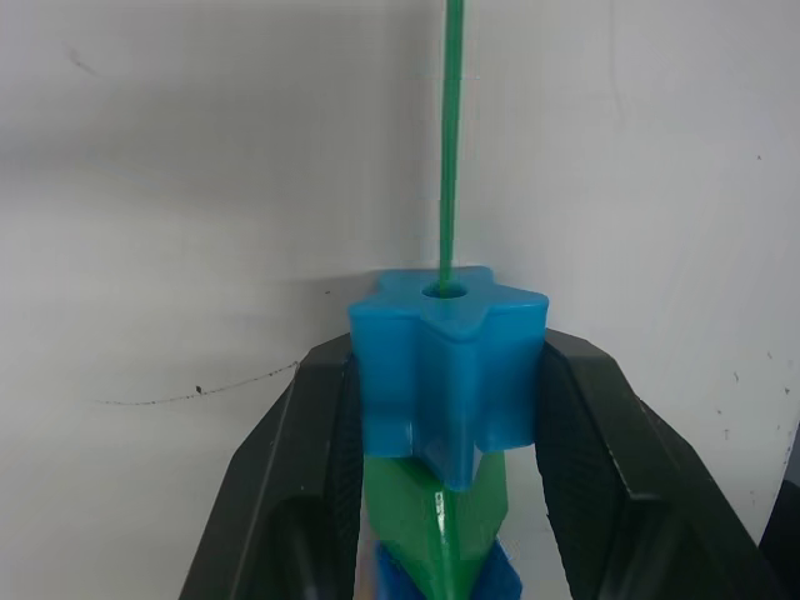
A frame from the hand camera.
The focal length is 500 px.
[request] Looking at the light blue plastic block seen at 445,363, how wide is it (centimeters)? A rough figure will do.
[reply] 3cm.
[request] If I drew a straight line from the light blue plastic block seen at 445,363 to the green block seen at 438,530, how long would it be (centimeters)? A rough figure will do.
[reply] 4cm.
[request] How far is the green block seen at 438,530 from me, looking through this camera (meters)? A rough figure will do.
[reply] 0.09m.
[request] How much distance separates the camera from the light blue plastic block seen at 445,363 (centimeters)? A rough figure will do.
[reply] 8cm.
